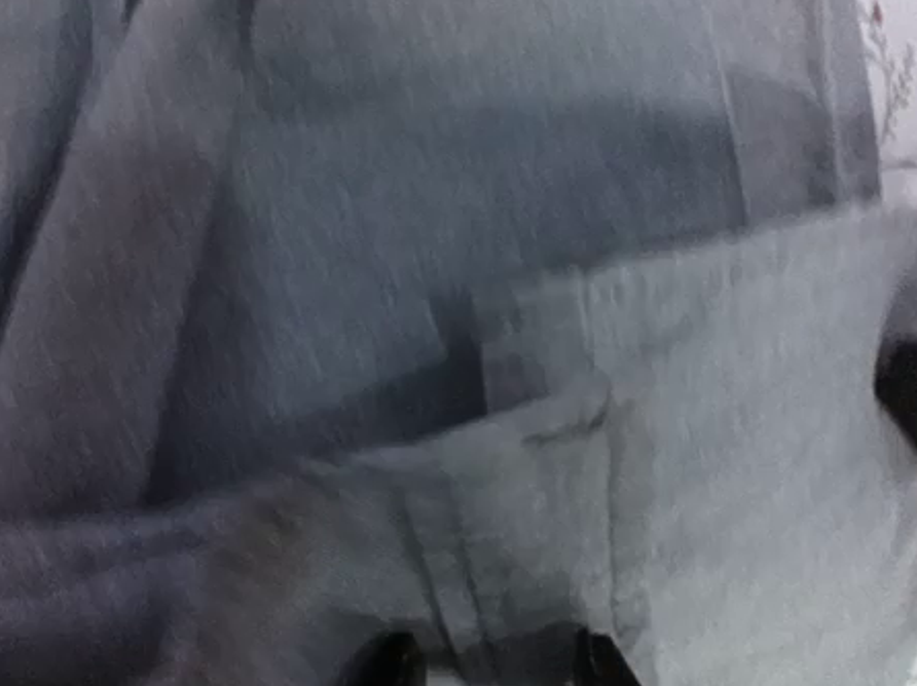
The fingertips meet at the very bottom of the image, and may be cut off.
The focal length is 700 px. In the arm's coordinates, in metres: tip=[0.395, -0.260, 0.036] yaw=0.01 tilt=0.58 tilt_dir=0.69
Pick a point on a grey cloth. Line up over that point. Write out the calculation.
Grey cloth: pixel (712, 500)
Where the gripper would land: (491, 653)
Error right in the picture ≈ 0.038 m
Error up in the picture ≈ 0.020 m
Picture right, in the arm's axes = (cos(yaw), sin(yaw)) = (cos(0.01), sin(0.01)) = (1.000, 0.010)
Picture up, in the arm's axes = (-sin(yaw), cos(yaw)) = (-0.010, 1.000)
Move = error right · picture right + error up · picture up = 0.038 · (1.000, 0.010) + 0.020 · (-0.010, 1.000) = (0.038, 0.020) m
New position = tip + move = (0.395, -0.260) + (0.038, 0.020) = (0.433, -0.240) m
Length of the move = √(0.038² + 0.020²) = 0.043 m
Lined up before moving (within 0.02 m)? 0.043 ≥ 0.02, so no
